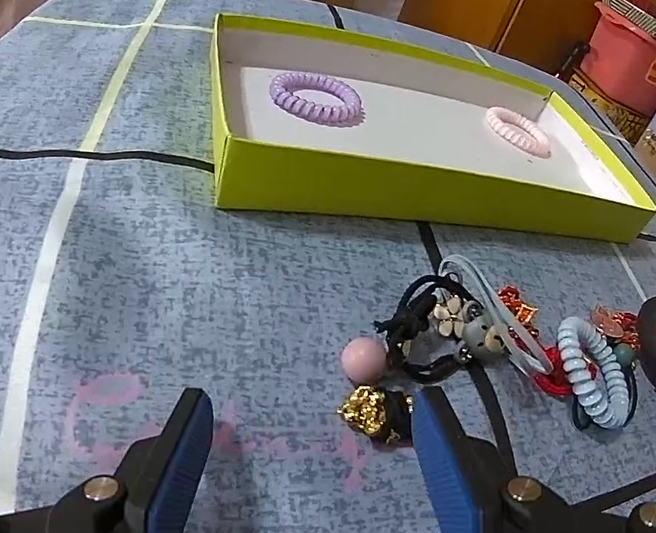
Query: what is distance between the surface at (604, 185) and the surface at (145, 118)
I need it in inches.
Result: 12in
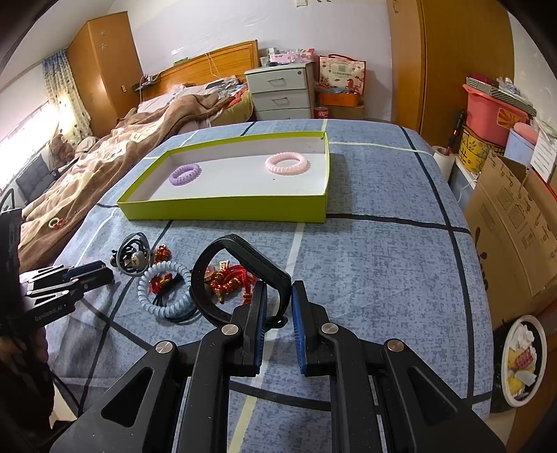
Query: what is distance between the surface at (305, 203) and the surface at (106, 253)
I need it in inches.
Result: 10in
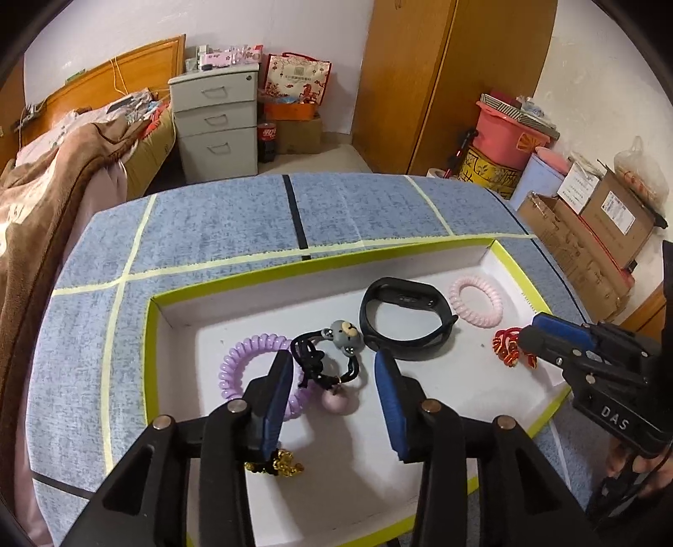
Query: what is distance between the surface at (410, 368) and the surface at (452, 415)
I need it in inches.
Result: 3in
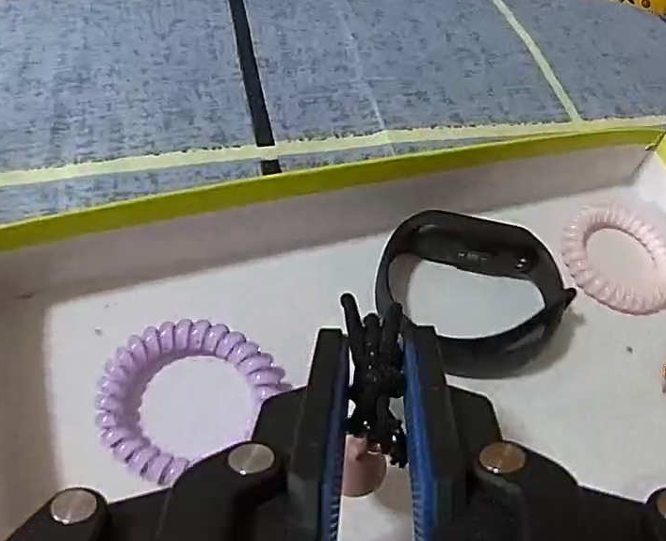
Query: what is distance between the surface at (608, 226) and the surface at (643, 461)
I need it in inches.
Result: 4in
